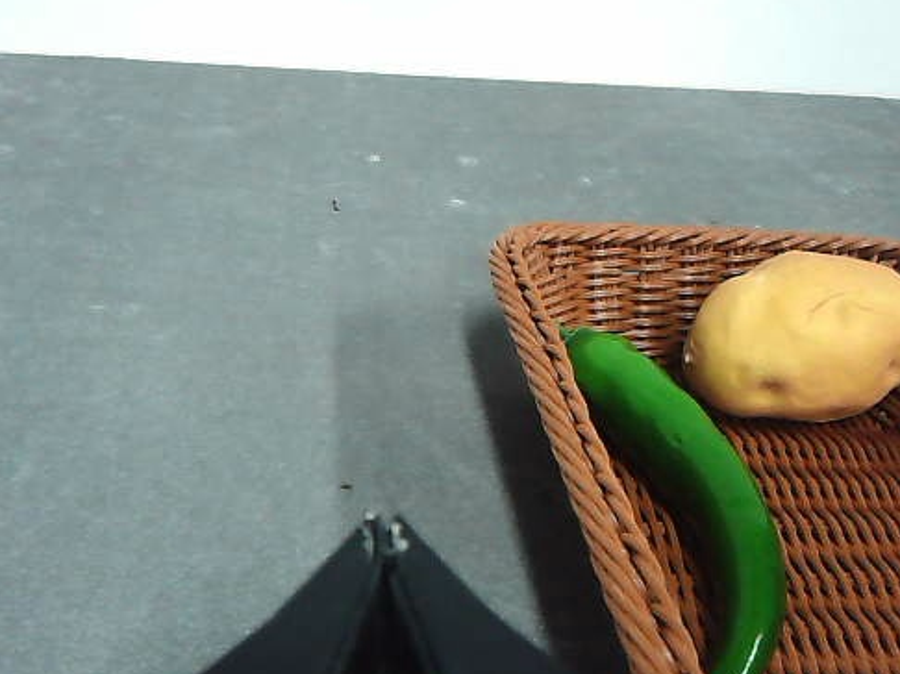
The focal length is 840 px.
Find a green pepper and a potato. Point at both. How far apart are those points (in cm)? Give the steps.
Green pepper: at (649, 419), depth ≈ 29.3 cm
Potato: at (804, 337), depth ≈ 29.8 cm
Gap across the image ≈ 6.3 cm
Depth gap = 29.8 - 29.3 = 0.5 cm
Straight-line distance = √(gap across the image² + depth gap²) = √(6.3² + 0.5²) = 6.3 cm
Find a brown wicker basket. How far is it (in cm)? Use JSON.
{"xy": [862, 489], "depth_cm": 30.7}
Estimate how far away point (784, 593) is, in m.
0.243
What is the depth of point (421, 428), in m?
0.337
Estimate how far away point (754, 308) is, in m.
0.307
